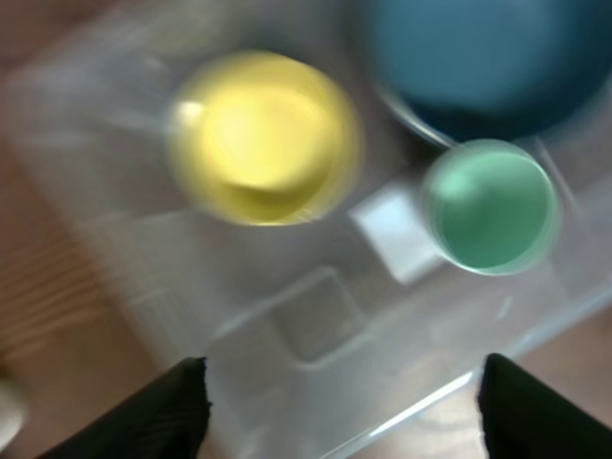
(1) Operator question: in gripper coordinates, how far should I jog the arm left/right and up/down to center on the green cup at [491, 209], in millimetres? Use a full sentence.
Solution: The in-plane displacement from the gripper axis to the green cup at [491, 209] amounts to 113mm right and 45mm down.
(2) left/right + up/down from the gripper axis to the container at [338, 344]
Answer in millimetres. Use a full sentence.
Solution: The alignment correction needed for the container at [338, 344] in the gripper's frame is 3mm right and 182mm down.
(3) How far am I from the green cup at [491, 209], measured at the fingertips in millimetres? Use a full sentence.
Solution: Distance from the claw tips to the green cup at [491, 209] is estimated at 238mm.
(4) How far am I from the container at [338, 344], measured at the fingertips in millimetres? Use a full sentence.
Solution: Distance from the claw tips to the container at [338, 344] is estimated at 283mm.
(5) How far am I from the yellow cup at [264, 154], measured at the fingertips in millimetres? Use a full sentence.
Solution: Distance from the claw tips to the yellow cup at [264, 154] is estimated at 253mm.
